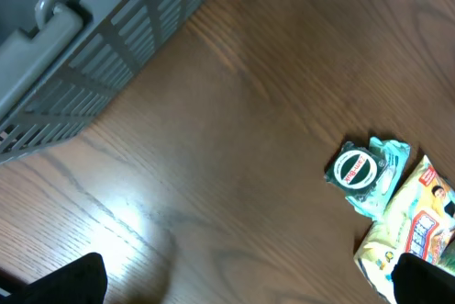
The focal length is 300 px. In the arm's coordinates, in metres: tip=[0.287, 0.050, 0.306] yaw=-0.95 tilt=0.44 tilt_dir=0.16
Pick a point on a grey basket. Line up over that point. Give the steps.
Grey basket: at (13, 114)
Spot straight below the gripper: (197, 175)
Error right in the picture ≈ -0.095 m
Error up in the picture ≈ 0.053 m
Picture right, in the arm's axes = (cos(yaw), sin(yaw)) = (cos(-0.95), sin(-0.95)) = (0.582, -0.813)
Picture up, in the arm's axes = (-sin(yaw), cos(yaw)) = (0.813, 0.582)
Move = error right * picture right + error up * picture up = -0.095 * (0.582, -0.813) + 0.053 * (0.813, 0.582) = (-0.012, 0.108) m
Goal = tip + move = (0.287, 0.050) + (-0.012, 0.108) = (0.275, 0.158) m
Length of the move = sqrt((-0.012)^2 + 0.108^2) = 0.109 m
Lined up to begin with (within 0.02 m)? 0.109 >= 0.02, so no
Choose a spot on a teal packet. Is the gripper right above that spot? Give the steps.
Teal packet: at (390, 150)
Spot straight below the gripper: (197, 175)
Error right in the picture ≈ 0.268 m
Error up in the picture ≈ 0.038 m
Picture right, in the arm's axes = (cos(yaw), sin(yaw)) = (cos(-0.95), sin(-0.95)) = (0.582, -0.813)
Picture up, in the arm's axes = (-sin(yaw), cos(yaw)) = (0.813, 0.582)
Move = error right * picture right + error up * picture up = 0.268 * (0.582, -0.813) + 0.038 * (0.813, 0.582) = (0.187, -0.196) m
Goal = tip + move = (0.287, 0.050) + (0.187, -0.196) = (0.474, -0.146) m
Length of the move = sqrt(0.187^2 + (-0.196)^2) = 0.271 m
Lined up (within 0.02 m)? 0.271 >= 0.02, so no
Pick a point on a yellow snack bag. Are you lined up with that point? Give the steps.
Yellow snack bag: at (425, 211)
Spot straight below the gripper: (197, 175)
Error right in the picture ≈ 0.330 m
Error up in the picture ≈ -0.051 m
Picture right, in the arm's axes = (cos(yaw), sin(yaw)) = (cos(-0.95), sin(-0.95)) = (0.582, -0.813)
Picture up, in the arm's axes = (-sin(yaw), cos(yaw)) = (0.813, 0.582)
Move = error right * picture right + error up * picture up = 0.330 * (0.582, -0.813) + (-0.051) * (0.813, 0.582) = (0.151, -0.298) m
Goal = tip + move = (0.287, 0.050) + (0.151, -0.298) = (0.438, -0.248) m
Length of the move = sqrt(0.151^2 + (-0.298)^2) = 0.334 m
Lined up (within 0.02 m)? 0.334 >= 0.02, so no
